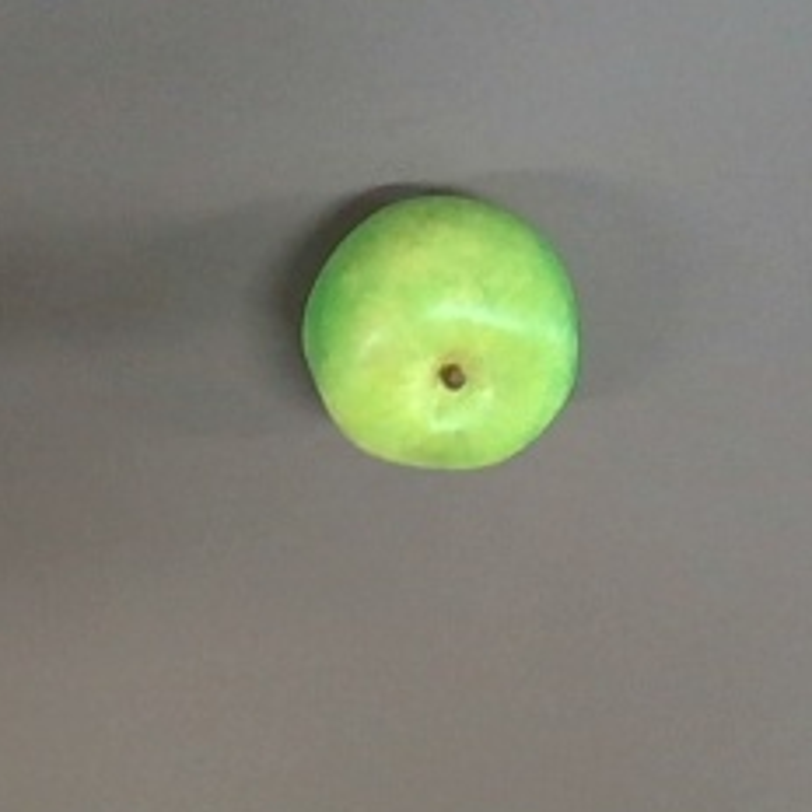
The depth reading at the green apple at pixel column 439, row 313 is 38.3 cm.
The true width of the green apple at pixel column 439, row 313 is 7.9 cm.
